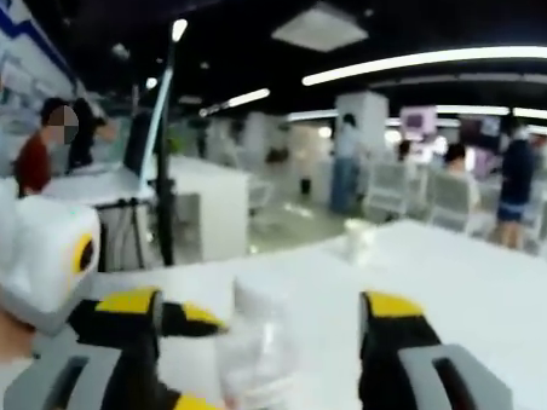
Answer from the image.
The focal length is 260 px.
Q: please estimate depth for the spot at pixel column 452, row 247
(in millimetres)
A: 615mm
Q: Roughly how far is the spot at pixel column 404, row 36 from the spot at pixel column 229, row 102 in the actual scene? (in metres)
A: 3.448m
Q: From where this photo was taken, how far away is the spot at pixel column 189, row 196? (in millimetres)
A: 1920mm
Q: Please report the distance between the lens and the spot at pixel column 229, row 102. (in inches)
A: 186.0in
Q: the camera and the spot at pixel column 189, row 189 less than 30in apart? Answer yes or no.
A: no
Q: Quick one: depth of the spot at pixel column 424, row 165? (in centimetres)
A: 257.6cm
